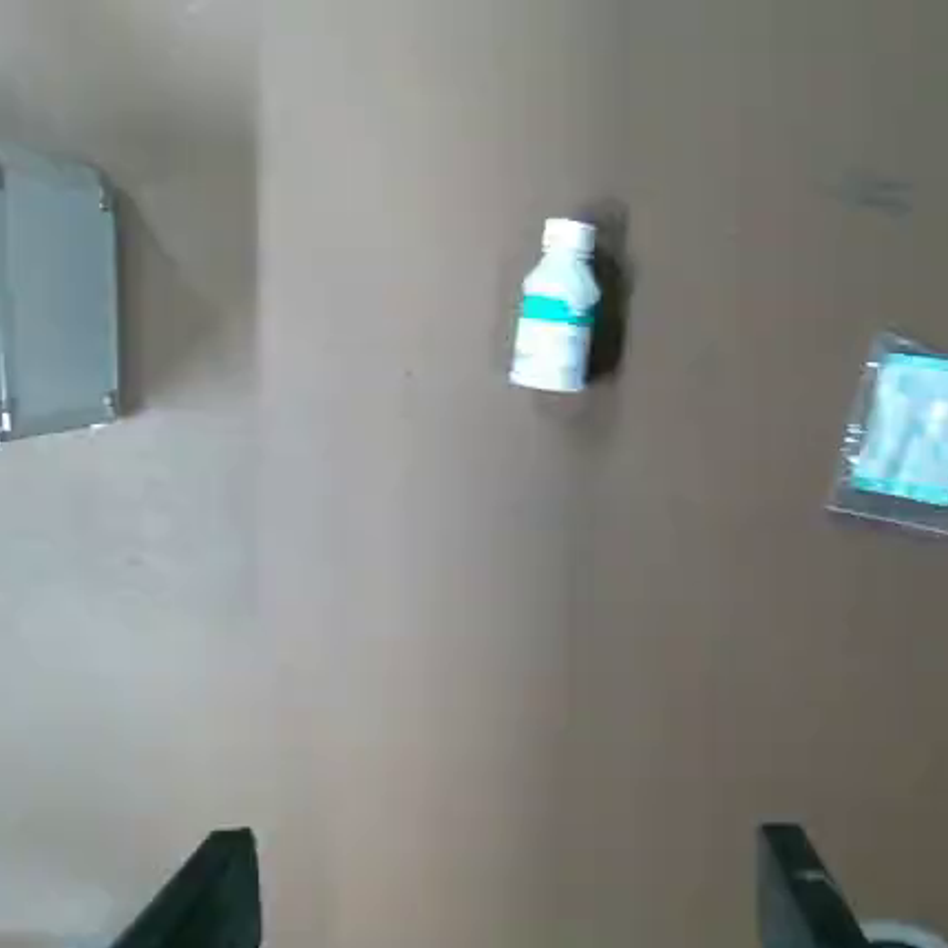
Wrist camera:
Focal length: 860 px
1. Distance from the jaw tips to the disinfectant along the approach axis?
About 36.6 cm.
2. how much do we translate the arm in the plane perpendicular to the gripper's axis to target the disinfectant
Right by 0.7 cm and up by 15.7 cm.
